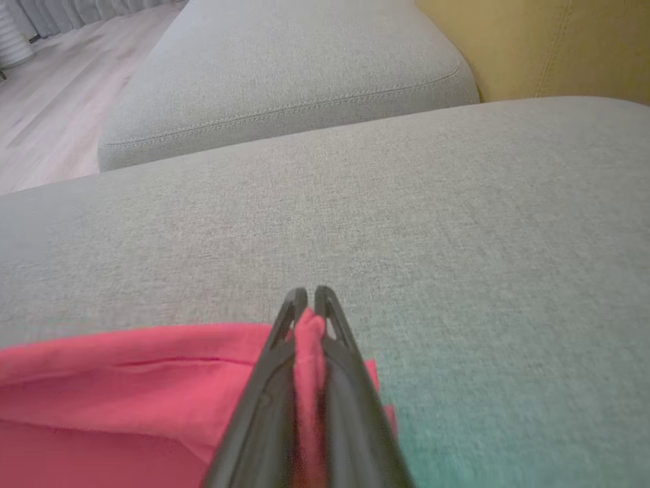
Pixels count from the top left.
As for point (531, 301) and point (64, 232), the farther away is point (64, 232).
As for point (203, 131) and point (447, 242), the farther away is point (203, 131).
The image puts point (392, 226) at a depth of 20.0 centimetres.
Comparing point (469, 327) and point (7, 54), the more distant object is point (7, 54).
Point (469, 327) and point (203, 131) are 40.9 centimetres apart.
